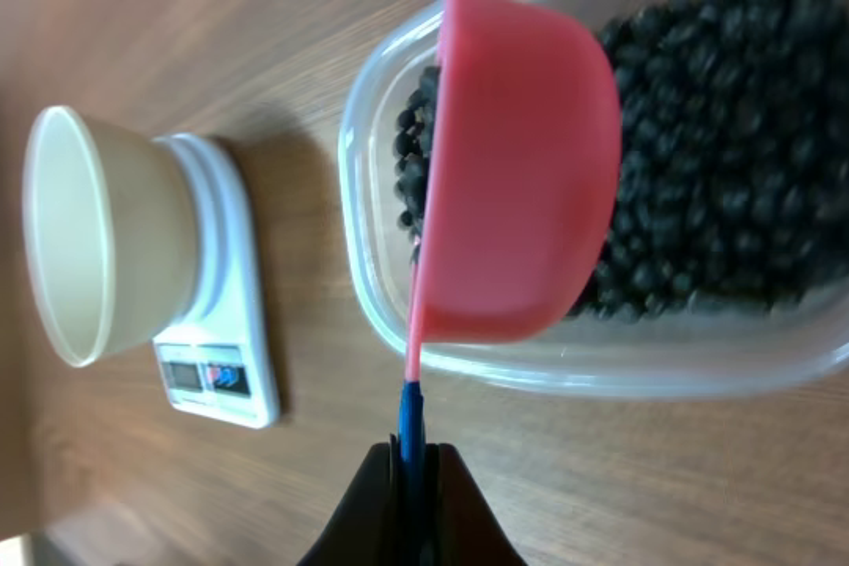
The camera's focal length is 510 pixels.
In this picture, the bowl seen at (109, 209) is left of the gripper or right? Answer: My answer: left.
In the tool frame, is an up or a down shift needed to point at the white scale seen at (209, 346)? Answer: Move down.
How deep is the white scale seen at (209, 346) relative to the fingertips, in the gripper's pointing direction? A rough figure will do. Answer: 255mm forward.
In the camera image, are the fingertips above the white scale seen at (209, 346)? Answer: No.
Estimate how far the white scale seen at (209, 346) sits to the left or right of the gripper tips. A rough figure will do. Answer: Best guess: 157mm to the left.
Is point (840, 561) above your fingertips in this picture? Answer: No.
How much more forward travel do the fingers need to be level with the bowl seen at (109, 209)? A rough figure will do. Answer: 195mm more.
